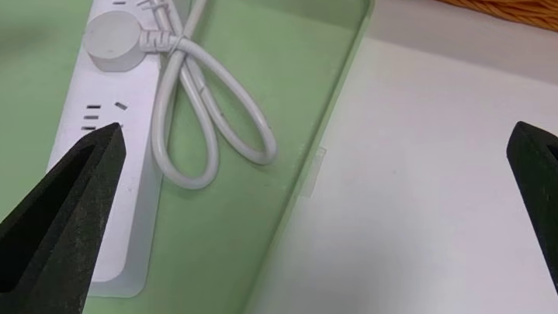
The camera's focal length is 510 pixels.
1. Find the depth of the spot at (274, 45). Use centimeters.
roughly 31.1 cm
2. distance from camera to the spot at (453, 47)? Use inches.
roughly 12.1 in
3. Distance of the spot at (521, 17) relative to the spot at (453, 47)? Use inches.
roughly 1.8 in
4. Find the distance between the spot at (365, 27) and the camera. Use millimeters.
roughly 301 mm
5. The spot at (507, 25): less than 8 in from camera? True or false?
false
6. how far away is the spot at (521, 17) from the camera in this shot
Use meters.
roughly 0.308 m
